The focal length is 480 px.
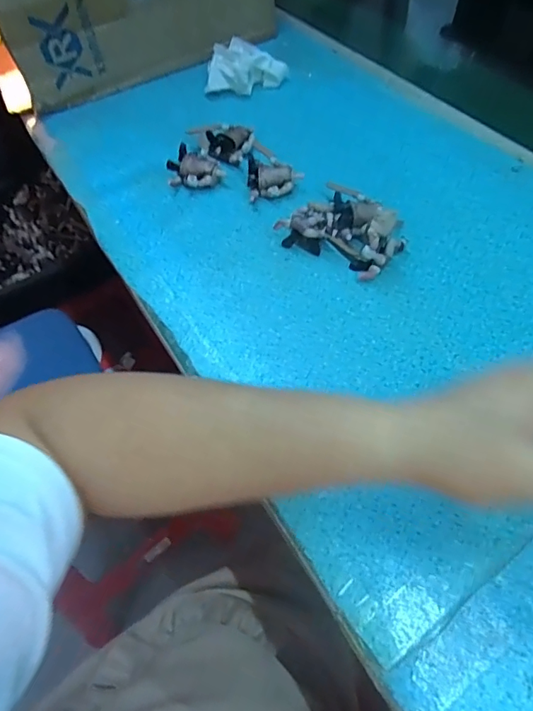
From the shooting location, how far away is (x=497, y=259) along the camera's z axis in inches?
17.31

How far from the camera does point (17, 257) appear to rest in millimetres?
874

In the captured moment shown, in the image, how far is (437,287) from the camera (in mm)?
428

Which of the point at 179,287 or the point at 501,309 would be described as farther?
the point at 179,287

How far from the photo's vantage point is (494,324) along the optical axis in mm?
402

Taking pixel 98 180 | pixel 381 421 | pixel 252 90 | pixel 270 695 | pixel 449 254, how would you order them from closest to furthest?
pixel 381 421, pixel 270 695, pixel 449 254, pixel 98 180, pixel 252 90

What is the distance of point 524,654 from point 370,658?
87 millimetres

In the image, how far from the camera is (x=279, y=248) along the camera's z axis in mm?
472

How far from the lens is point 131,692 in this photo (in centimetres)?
38.1

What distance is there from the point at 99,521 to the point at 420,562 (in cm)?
62.3

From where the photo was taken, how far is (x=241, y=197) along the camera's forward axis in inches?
20.47

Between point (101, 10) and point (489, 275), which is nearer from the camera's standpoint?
point (489, 275)

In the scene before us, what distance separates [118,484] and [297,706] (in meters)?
0.299

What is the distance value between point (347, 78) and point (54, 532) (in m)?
0.653

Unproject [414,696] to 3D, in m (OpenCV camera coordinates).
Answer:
(0.082, 0.188, 0.267)

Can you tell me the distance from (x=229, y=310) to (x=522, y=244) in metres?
0.277

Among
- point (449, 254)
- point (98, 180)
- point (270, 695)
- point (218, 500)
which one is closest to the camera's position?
point (218, 500)

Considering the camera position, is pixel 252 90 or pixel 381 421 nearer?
pixel 381 421

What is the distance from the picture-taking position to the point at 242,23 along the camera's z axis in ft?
2.188

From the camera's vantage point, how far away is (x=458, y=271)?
17.18 inches

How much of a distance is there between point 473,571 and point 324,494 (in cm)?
10.2

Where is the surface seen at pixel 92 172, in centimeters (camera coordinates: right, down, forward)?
(-20.4, -21.5, 56.8)

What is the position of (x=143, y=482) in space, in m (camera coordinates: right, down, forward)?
(-0.067, 0.069, 0.264)
